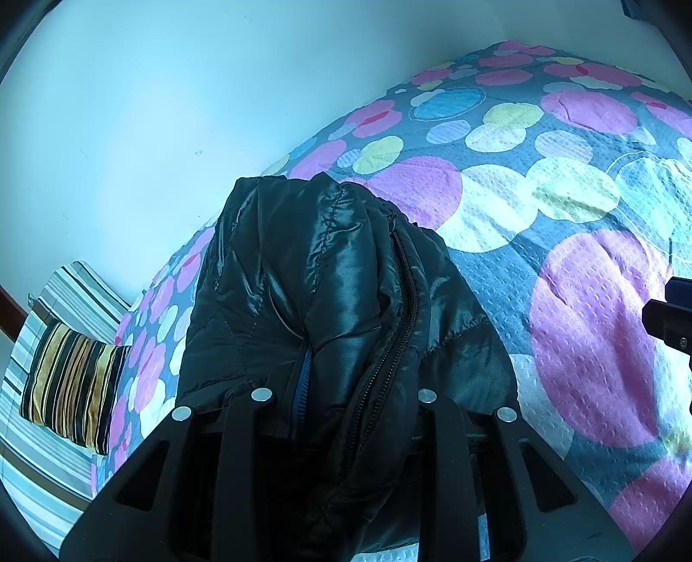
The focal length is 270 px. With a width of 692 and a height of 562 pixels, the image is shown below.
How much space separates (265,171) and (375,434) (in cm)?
79.4

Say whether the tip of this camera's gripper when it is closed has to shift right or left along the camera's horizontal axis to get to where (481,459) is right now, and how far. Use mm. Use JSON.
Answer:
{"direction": "right", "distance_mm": 41}

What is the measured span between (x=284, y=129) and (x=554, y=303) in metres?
0.777

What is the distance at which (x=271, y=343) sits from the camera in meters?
0.118

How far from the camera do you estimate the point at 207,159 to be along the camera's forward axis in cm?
68.2

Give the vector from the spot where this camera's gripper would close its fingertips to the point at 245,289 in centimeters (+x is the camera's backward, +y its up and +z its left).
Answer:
(0.0, 2.9, 5.2)

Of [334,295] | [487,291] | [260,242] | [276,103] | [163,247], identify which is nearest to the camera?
[334,295]

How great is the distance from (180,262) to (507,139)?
2.867 feet

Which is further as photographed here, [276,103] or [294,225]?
[276,103]

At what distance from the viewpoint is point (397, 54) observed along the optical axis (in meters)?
0.572

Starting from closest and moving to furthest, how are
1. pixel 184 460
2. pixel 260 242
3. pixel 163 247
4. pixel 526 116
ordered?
pixel 184 460 → pixel 260 242 → pixel 526 116 → pixel 163 247

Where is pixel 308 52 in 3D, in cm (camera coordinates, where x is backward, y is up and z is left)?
(-53.8, 63.1, 10.6)

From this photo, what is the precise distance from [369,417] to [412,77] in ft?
2.869

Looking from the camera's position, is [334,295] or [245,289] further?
[245,289]

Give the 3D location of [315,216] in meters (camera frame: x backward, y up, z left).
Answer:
(-0.117, 0.028, 0.014)

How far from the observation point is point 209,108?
58.0 centimetres

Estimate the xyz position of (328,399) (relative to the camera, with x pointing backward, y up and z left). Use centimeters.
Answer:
(-8.3, -4.1, 0.6)

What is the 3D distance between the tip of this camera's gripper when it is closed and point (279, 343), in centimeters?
3.4

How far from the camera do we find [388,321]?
9.8 cm

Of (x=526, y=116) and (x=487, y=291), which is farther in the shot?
(x=526, y=116)

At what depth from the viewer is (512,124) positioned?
0.880ft

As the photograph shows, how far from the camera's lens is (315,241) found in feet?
0.365

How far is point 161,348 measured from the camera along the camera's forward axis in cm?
46.6

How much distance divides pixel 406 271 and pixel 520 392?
0.105m

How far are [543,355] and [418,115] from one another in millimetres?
475

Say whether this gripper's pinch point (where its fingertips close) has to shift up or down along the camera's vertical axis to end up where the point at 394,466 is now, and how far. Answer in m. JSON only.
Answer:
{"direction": "down", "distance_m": 0.018}

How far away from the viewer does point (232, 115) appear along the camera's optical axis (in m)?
0.616
